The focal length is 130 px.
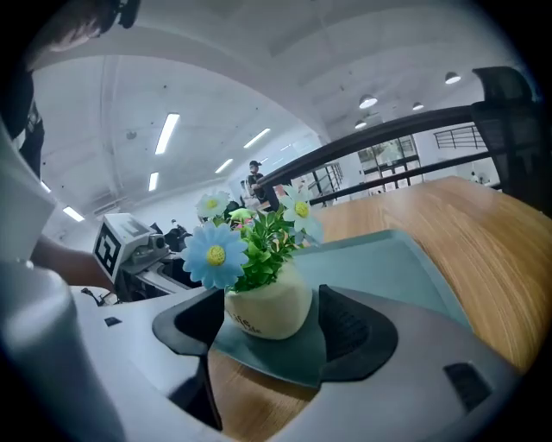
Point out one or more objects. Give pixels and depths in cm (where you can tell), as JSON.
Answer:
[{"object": "pot", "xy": [266, 307]}, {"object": "tray", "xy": [389, 268], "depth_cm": 14.7}]

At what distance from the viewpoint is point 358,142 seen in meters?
0.454

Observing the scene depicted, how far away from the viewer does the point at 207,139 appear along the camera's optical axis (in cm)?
385.8

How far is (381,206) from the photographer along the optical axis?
13.18 inches

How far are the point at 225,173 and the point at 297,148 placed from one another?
373.1 centimetres

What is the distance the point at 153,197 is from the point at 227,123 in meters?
4.104

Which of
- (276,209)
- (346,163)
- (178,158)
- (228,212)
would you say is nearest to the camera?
(276,209)

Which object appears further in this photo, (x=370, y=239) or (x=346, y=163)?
(x=346, y=163)

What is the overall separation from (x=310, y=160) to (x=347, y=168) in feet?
21.888

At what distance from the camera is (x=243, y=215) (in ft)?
5.505

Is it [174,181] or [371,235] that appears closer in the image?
[371,235]

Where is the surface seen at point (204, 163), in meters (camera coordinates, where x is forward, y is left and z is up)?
(5.386, 3.213, 2.745)

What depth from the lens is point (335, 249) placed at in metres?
0.254

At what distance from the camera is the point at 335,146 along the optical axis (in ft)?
1.685

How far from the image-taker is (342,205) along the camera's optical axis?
1.625ft

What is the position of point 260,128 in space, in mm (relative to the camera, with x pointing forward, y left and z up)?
(4462, 541, 3693)

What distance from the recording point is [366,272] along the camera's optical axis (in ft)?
0.541

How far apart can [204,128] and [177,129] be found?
2.838ft
